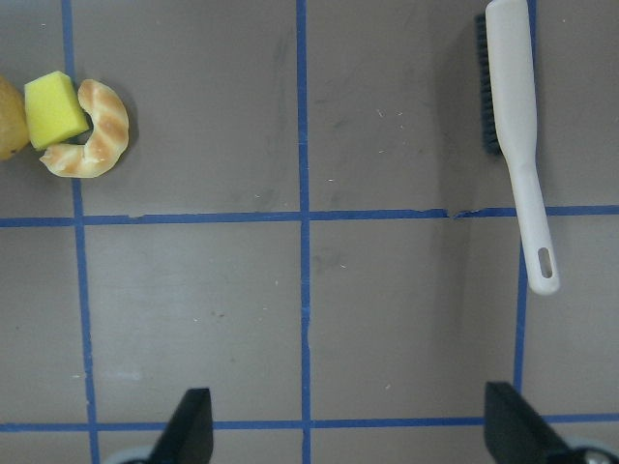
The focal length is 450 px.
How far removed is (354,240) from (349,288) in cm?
5.4

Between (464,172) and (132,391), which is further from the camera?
(132,391)

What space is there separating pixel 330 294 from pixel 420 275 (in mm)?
100

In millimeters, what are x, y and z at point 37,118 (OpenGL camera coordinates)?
(-277, 117, -453)

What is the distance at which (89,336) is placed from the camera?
50.0 centimetres

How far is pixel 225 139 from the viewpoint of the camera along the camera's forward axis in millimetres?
473

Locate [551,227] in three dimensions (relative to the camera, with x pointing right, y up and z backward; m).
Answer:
(0.260, 0.007, -0.483)

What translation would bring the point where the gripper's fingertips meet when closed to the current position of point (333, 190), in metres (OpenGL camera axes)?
(0.012, 0.103, -0.318)

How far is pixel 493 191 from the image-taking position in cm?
47.8

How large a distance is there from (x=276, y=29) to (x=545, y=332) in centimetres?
43.6

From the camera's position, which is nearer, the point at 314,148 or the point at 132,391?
the point at 314,148

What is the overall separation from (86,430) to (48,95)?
1.220 feet

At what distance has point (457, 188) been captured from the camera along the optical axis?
478 mm

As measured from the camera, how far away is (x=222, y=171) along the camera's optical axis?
47.7 centimetres

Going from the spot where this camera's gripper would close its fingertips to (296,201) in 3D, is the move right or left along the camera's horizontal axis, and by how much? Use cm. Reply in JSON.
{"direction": "left", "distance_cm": 2.7}

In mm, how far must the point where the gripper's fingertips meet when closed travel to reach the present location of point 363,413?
383

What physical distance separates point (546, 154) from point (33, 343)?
1.961ft

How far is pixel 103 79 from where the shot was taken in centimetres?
46.8

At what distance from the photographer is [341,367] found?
0.504m

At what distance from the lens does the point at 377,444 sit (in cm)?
51.5

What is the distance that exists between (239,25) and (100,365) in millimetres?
400

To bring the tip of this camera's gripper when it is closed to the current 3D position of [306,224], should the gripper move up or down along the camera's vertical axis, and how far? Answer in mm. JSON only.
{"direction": "up", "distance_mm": 67}

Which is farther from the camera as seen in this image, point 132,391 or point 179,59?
point 132,391

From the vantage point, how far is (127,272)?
1.611 ft

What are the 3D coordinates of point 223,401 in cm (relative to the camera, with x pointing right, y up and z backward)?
(-9.8, -19.1, -50.9)
